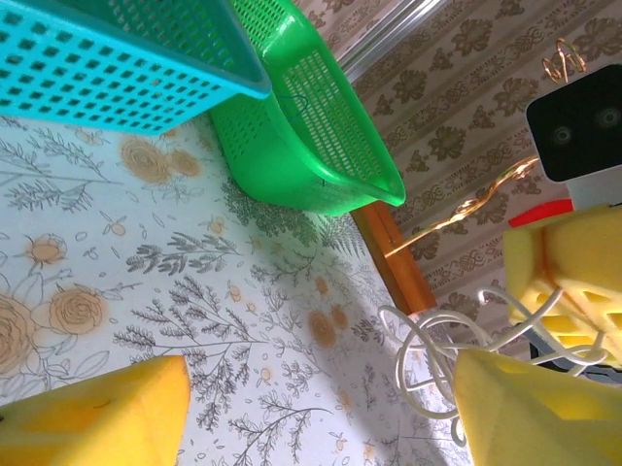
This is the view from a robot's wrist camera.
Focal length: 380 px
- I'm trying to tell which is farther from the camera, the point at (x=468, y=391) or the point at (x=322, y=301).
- the point at (x=322, y=301)
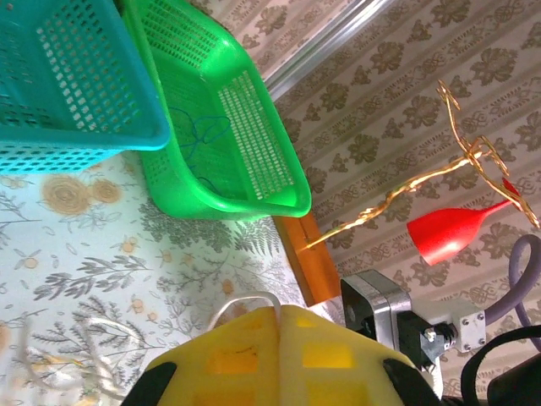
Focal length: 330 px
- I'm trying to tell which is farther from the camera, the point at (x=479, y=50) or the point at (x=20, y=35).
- the point at (x=479, y=50)
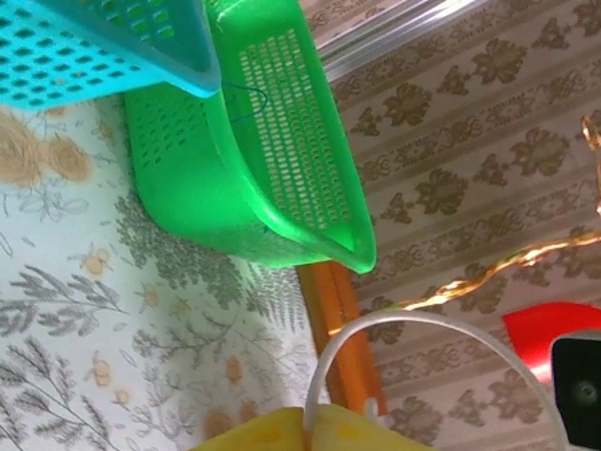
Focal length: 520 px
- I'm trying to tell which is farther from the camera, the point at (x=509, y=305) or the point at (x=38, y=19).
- the point at (x=509, y=305)
